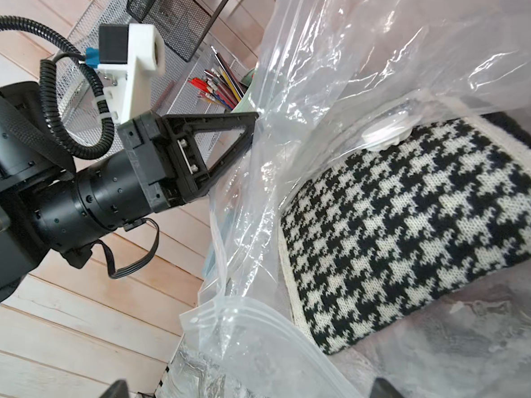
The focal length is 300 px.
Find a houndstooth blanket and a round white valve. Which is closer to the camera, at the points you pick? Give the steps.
Houndstooth blanket: at (421, 220), depth ≈ 22.2 cm
Round white valve: at (386, 133), depth ≈ 26.3 cm
Comparison: 22.2 < 26.3
Closer to the camera: houndstooth blanket
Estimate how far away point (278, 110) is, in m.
0.245
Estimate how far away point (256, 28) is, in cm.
61.9
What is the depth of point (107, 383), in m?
0.647
